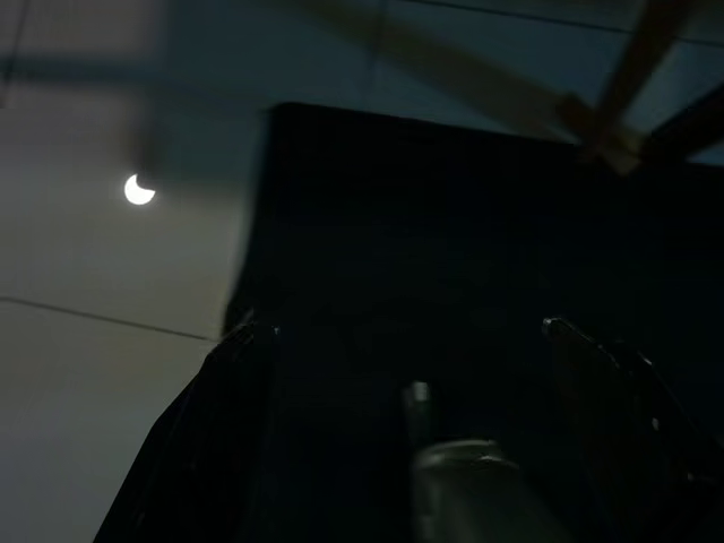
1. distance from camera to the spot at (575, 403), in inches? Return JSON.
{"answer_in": 3.8}
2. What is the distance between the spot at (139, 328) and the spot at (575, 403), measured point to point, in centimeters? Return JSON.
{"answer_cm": 70.0}
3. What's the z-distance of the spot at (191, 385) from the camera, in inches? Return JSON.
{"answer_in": 3.2}
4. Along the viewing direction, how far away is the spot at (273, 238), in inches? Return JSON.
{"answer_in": 27.9}
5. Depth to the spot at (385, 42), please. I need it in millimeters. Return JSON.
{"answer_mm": 745}
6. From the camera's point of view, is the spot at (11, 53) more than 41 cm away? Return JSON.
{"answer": true}
